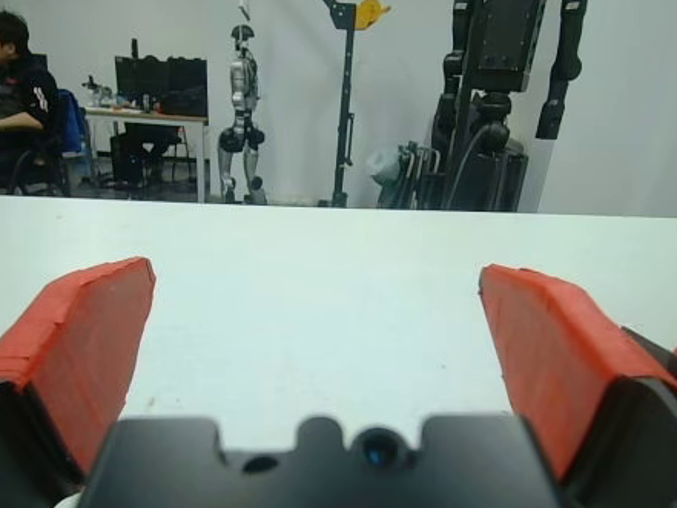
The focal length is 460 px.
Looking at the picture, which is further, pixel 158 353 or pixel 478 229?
pixel 478 229

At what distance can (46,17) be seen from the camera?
3095 mm

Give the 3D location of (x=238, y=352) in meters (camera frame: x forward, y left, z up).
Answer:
(0.274, 0.061, -0.060)

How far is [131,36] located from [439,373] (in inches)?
138.32

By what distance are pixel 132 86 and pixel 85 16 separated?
75.3 centimetres

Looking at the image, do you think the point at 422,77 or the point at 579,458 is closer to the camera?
the point at 579,458

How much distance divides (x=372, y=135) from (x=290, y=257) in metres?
2.431

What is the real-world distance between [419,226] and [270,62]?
2243 millimetres

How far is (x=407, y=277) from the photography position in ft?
1.434

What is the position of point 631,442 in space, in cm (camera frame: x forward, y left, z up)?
(7.2, -4.7, -3.0)

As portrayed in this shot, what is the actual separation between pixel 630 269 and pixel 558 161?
2.250 meters

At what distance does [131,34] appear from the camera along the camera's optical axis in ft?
10.285

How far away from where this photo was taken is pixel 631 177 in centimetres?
258.6

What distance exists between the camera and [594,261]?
1.755ft

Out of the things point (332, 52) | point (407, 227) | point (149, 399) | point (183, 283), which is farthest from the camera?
point (332, 52)

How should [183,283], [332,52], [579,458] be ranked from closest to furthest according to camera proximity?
[579,458]
[183,283]
[332,52]

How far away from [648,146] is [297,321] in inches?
111.14

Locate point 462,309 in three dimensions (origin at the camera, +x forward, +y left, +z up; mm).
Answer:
(372, -100, -45)

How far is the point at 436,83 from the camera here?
2.738 m

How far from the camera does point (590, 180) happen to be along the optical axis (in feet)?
8.475

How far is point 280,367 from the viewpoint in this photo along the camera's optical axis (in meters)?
0.260

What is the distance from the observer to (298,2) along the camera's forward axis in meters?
2.548
